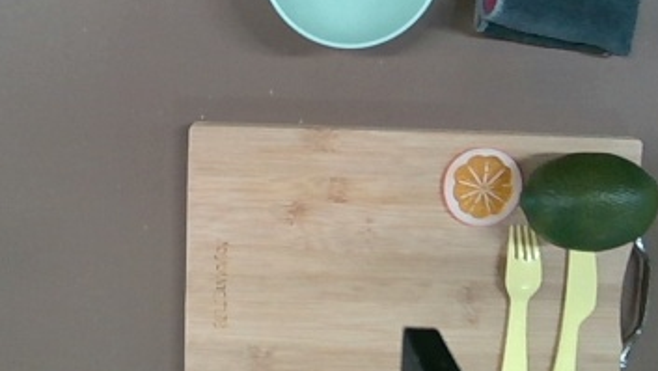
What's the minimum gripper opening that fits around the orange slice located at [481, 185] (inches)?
Somewhere near 2.2 in.
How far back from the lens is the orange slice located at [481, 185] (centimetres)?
Roughly 52.0 cm.
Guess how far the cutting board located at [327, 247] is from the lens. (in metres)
0.534 m, roughly.
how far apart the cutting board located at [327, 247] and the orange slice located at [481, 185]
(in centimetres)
About 12.1 cm, straight-line.
